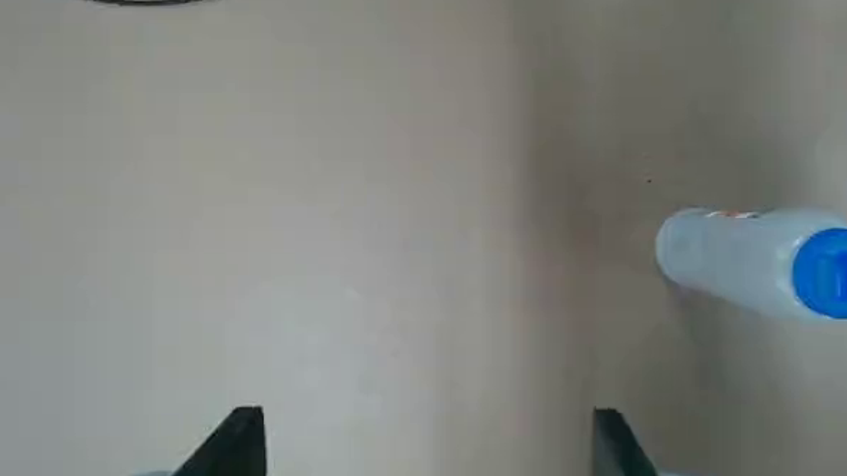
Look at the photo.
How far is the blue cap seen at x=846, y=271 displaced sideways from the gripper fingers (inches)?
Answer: The lateral shift required before the jaws line up with the blue cap seen at x=846, y=271 is 10.5 inches to the right.
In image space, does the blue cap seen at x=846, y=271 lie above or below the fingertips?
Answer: In the image, the blue cap seen at x=846, y=271 is above the fingertips.
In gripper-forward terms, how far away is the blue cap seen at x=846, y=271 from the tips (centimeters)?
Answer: The axial distance from the jaws to the blue cap seen at x=846, y=271 is 22.7 centimeters.
